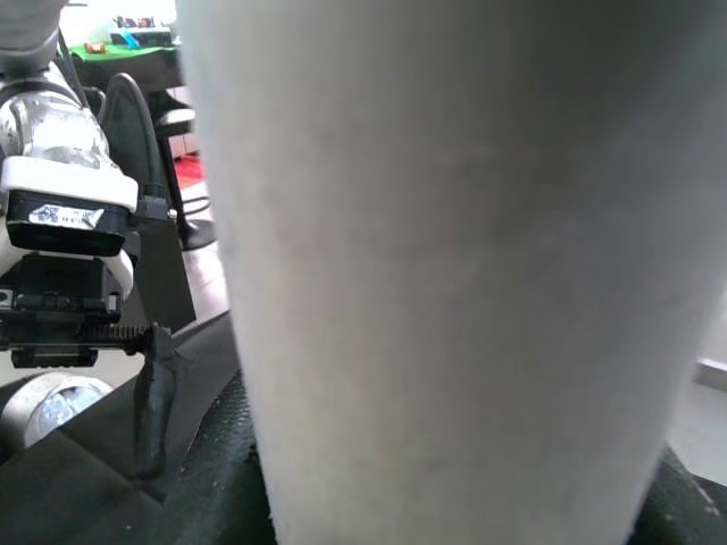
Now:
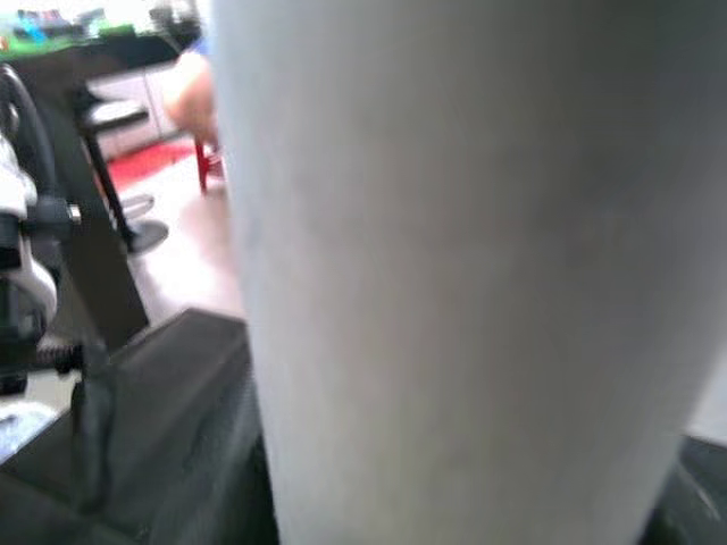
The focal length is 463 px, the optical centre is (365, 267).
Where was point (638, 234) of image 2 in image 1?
out of view
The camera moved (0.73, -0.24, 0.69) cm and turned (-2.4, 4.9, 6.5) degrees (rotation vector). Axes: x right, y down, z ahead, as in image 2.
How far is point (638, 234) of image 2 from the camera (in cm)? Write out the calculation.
In image 1: out of view, so can't triangulate
Estimated depth ≈ 4.6 cm
